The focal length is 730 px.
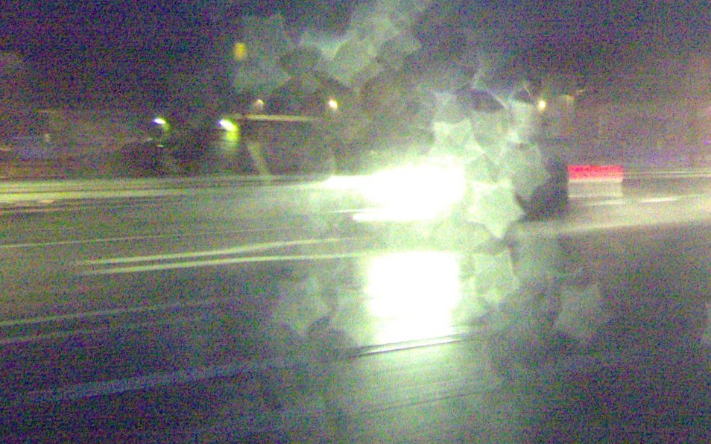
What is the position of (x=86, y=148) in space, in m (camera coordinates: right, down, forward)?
(-18.18, -4.96, 52.30)

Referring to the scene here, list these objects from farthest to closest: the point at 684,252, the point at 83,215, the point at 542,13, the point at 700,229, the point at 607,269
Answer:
1. the point at 542,13
2. the point at 83,215
3. the point at 700,229
4. the point at 684,252
5. the point at 607,269

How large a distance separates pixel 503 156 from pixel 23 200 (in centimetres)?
784

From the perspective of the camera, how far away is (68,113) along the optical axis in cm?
4714

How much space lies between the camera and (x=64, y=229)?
11925 mm

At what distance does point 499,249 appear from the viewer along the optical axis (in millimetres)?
9204

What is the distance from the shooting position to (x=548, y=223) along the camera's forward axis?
1179cm

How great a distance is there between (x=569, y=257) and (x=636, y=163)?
11.2 meters

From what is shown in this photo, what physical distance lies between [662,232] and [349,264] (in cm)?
526

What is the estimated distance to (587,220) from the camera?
12137mm

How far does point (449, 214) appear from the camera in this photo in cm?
1112

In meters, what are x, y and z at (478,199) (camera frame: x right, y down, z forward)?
(1.88, -0.34, 11.03)

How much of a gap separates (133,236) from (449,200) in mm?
5179

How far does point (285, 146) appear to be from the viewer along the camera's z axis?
5119 cm

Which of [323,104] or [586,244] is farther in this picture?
[323,104]

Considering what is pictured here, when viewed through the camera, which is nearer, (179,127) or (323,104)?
(179,127)

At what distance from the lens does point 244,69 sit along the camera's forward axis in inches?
2158

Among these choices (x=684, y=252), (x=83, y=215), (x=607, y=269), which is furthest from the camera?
(x=83, y=215)

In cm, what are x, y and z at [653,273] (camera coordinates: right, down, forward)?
(324, 54, 776)

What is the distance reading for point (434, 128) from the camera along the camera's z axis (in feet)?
207

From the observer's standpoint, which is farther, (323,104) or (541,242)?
(323,104)

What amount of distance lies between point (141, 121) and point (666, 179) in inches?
1482

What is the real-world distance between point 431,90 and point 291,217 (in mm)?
51318
